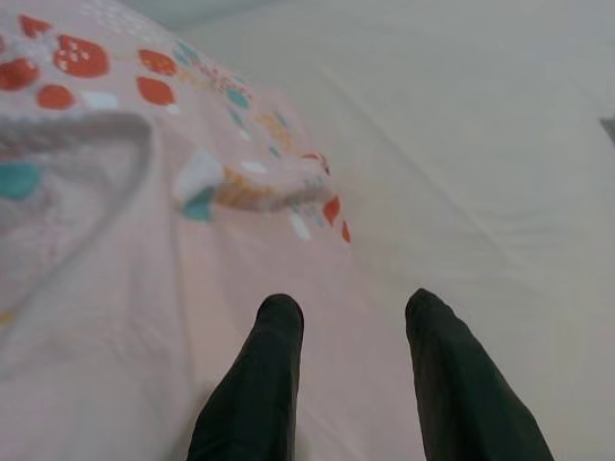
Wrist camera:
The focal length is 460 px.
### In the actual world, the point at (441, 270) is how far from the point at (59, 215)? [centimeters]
36.7 cm or so.

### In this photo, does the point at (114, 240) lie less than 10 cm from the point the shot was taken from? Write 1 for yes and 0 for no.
0

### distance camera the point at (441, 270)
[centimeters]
The depth is 46.2 cm.

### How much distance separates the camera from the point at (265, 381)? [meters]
Around 0.076 m.

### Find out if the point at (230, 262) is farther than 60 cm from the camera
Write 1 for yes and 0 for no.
0

